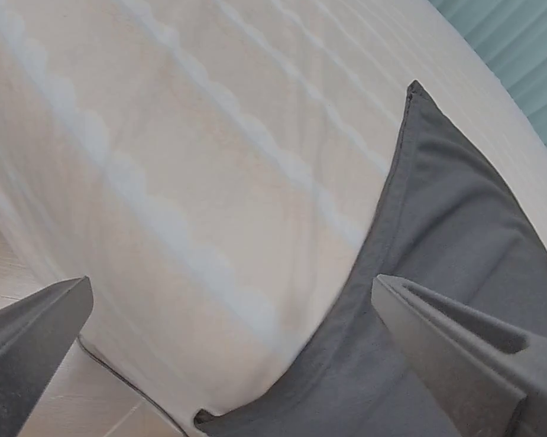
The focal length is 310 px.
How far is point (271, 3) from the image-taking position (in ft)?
0.802

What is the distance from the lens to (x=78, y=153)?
0.126 meters

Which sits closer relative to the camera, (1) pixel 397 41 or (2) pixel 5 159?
(2) pixel 5 159

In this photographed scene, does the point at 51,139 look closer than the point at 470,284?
Yes

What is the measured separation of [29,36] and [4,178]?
0.362 ft

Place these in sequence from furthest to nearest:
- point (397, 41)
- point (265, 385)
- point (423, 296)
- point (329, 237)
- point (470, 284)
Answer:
point (397, 41) > point (470, 284) > point (329, 237) > point (265, 385) > point (423, 296)

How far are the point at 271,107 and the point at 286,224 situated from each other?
7.8 centimetres

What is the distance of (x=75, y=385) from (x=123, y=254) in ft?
1.409

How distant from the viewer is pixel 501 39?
1190 millimetres

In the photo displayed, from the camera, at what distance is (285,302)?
0.503ft

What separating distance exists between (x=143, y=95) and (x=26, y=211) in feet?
0.423

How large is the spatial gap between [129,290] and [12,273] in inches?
16.48

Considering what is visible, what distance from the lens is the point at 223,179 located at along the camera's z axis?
0.505 feet

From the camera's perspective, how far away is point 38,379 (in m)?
0.065

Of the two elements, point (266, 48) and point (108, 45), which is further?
point (266, 48)

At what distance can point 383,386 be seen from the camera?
16.2 cm

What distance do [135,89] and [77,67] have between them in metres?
0.034

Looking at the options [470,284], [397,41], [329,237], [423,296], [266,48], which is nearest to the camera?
[423,296]

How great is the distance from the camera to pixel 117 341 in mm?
211

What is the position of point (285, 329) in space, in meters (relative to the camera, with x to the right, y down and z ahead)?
(0.006, 0.054, 0.150)

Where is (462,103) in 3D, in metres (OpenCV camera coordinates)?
(0.332, -0.179, 0.463)

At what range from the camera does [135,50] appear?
0.475ft

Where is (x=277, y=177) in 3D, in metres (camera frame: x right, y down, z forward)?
(0.002, -0.023, 0.173)
